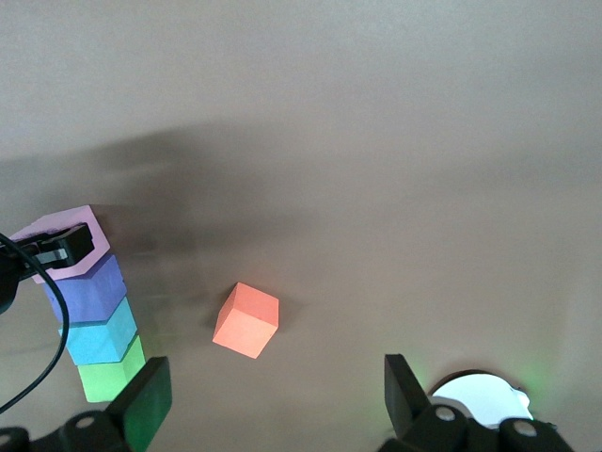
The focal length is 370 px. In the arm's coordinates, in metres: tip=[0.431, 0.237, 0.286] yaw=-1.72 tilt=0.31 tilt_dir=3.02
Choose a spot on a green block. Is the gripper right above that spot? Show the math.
Green block: pixel (105, 380)
Spot straight below the gripper: (288, 175)
Gap right in the image ≈ -0.243 m
Gap up in the image ≈ -0.250 m
Image right, in the arm's axes = (cos(yaw), sin(yaw)) = (cos(-1.72), sin(-1.72)) = (-0.149, -0.989)
Image up, in the arm's axes = (-sin(yaw), cos(yaw)) = (0.989, -0.149)
Move = gap right · image right + gap up · image up = -0.243 · (-0.149, -0.989) + (-0.250) · (0.989, -0.149) = (-0.211, 0.278) m
Goal = tip + move = (0.431, 0.237) + (-0.211, 0.278) = (0.220, 0.515) m
Length of the move = √((-0.211)² + 0.278²) = 0.349 m
Lined up (within 0.02 m)? 0.349 ≥ 0.02, so no
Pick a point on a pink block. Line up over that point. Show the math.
Pink block: pixel (61, 220)
Spot straight below the gripper: (288, 175)
Gap right in the image ≈ -0.252 m
Gap up in the image ≈ -0.034 m
Image right, in the arm's axes = (cos(yaw), sin(yaw)) = (cos(-1.72), sin(-1.72)) = (-0.149, -0.989)
Image up, in the arm's axes = (-sin(yaw), cos(yaw)) = (0.989, -0.149)
Move = gap right · image right + gap up · image up = -0.252 · (-0.149, -0.989) + (-0.034) · (0.989, -0.149) = (0.004, 0.254) m
Goal = tip + move = (0.431, 0.237) + (0.004, 0.254) = (0.435, 0.491) m
Length of the move = √(0.004² + 0.254²) = 0.254 m
Lined up to begin with (within 0.02 m)? 0.254 ≥ 0.02, so no
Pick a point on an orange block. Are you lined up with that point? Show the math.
Orange block: pixel (247, 319)
Spot straight below the gripper: (288, 175)
Gap right in the image ≈ -0.053 m
Gap up in the image ≈ -0.161 m
Image right, in the arm's axes = (cos(yaw), sin(yaw)) = (cos(-1.72), sin(-1.72)) = (-0.149, -0.989)
Image up, in the arm's axes = (-sin(yaw), cos(yaw)) = (0.989, -0.149)
Move = gap right · image right + gap up · image up = -0.053 · (-0.149, -0.989) + (-0.161) · (0.989, -0.149) = (-0.151, 0.076) m
Goal = tip + move = (0.431, 0.237) + (-0.151, 0.076) = (0.280, 0.313) m
Length of the move = √((-0.151)² + 0.076²) = 0.169 m
Lined up (within 0.02 m)? 0.169 ≥ 0.02, so no
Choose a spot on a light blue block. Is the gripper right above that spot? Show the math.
Light blue block: pixel (95, 343)
Spot straight below the gripper: (288, 175)
Gap right in the image ≈ -0.238 m
Gap up in the image ≈ -0.184 m
Image right, in the arm's axes = (cos(yaw), sin(yaw)) = (cos(-1.72), sin(-1.72)) = (-0.149, -0.989)
Image up, in the arm's axes = (-sin(yaw), cos(yaw)) = (0.989, -0.149)
Move = gap right · image right + gap up · image up = -0.238 · (-0.149, -0.989) + (-0.184) · (0.989, -0.149) = (-0.147, 0.263) m
Goal = tip + move = (0.431, 0.237) + (-0.147, 0.263) = (0.284, 0.500) m
Length of the move = √((-0.147)² + 0.263²) = 0.301 m
Lined up (within 0.02 m)? 0.301 ≥ 0.02, so no
